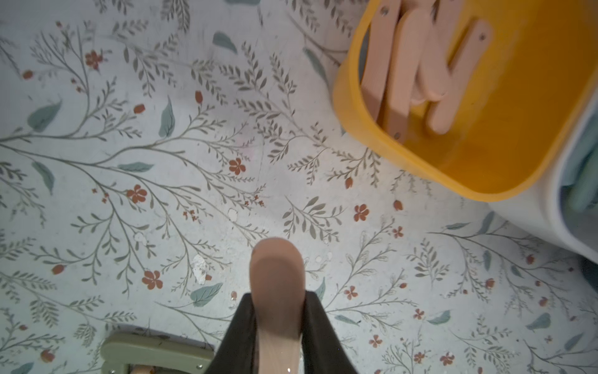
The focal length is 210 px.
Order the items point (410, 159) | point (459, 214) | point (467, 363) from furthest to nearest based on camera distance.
point (467, 363)
point (459, 214)
point (410, 159)

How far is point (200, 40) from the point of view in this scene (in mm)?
178

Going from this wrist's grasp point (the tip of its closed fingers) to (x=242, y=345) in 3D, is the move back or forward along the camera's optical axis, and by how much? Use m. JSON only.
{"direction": "back", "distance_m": 0.027}

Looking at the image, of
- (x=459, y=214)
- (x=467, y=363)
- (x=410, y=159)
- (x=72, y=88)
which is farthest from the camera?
(x=467, y=363)

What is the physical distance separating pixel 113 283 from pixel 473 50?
38.3cm

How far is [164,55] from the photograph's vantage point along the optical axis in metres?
0.177

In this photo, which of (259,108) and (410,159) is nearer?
(410,159)

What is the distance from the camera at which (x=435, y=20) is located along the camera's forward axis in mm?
179

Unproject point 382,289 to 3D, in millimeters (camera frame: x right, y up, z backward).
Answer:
(101, -100, -216)

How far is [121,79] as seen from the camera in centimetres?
17.7

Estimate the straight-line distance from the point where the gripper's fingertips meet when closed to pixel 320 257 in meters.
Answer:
0.118

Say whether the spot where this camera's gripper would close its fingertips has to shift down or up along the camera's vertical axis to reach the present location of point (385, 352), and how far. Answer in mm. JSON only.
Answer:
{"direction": "down", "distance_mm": 117}

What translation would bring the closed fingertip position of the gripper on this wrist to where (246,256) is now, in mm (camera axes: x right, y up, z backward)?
(-37, -13, -106)

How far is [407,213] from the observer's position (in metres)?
0.209

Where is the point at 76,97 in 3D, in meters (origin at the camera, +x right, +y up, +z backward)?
(-0.174, 0.070, -0.175)

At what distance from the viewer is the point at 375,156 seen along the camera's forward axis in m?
0.200

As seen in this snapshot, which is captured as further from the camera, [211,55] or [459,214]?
[459,214]

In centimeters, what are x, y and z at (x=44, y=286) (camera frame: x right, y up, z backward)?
(-21.8, -8.6, -19.0)

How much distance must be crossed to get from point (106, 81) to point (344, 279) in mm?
273

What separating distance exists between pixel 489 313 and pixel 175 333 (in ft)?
1.087

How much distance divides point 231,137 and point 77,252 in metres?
0.170

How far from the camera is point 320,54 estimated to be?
18.7 centimetres

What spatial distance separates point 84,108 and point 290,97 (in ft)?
0.571

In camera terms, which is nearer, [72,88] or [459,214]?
[72,88]

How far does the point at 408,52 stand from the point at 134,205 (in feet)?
0.869

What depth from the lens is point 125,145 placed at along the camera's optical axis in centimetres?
18.2

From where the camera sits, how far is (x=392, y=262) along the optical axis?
0.214 metres
